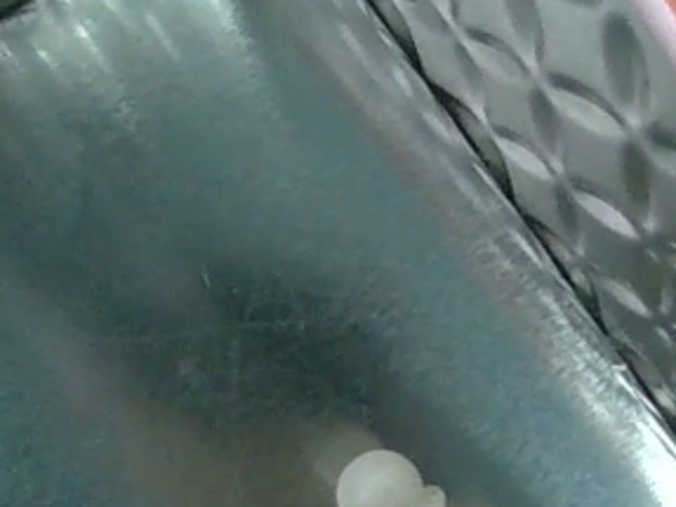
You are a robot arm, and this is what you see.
> Please give distance of the tin at column 182, row 265 from pixel column 281, row 428. In centimetres, please.
Just about 2.1 cm.
> Work out how far pixel column 100, row 206 is from the camera's viewpoint. In centimetres, please.
10.2 cm from the camera.
> Estimate how far from the lens the tin at column 182, row 265 is. In centimetres, please.
It's 10.3 cm away.
> Tell me how far into the scene pixel column 97, row 343 sits, measured from the camera. In centimetres, please.
It's 10.1 cm away.
> What's the length of the vector from pixel column 568, row 328 to pixel column 262, row 43? In centimetres, please.
It comes to 4.7 cm.
> From where this photo was taken, how far away is pixel column 262, row 43? In centimetres, please.
I'd say 10.6 cm.
> Distance of pixel column 422, row 274 relative to pixel column 100, row 206? In centimetres, please.
~3.5 cm
> what's the real distance pixel column 246, row 38 to pixel column 97, row 343
In centimetres, please.
It's about 3.7 cm.
